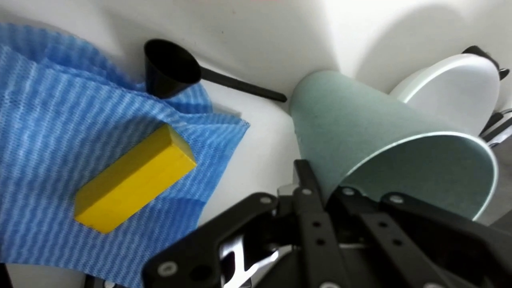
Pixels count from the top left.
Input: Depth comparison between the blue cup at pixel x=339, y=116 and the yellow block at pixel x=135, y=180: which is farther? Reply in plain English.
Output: Checking the blue cup at pixel x=339, y=116 against the yellow block at pixel x=135, y=180, the farther from the camera turns out to be the yellow block.
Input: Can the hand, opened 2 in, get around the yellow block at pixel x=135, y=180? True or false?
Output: True.
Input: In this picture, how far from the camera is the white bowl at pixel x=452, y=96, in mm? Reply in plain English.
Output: Looking through the camera, the white bowl at pixel x=452, y=96 is about 291 mm away.
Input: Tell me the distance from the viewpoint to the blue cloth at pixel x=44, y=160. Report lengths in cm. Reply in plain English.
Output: The z-distance from the camera to the blue cloth at pixel x=44, y=160 is 18.4 cm.
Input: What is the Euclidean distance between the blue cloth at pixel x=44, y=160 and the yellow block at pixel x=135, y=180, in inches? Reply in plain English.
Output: The blue cloth at pixel x=44, y=160 and the yellow block at pixel x=135, y=180 sit about 2.2 in from each other.
